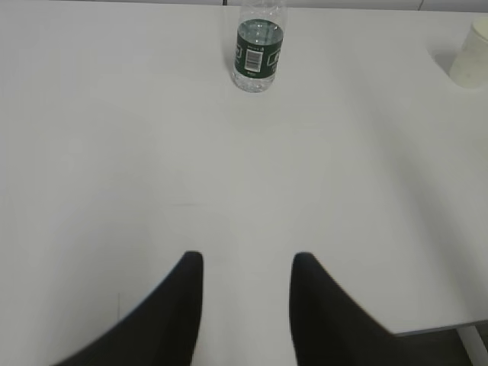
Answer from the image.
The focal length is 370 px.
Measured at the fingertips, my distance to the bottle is 16.2 in.
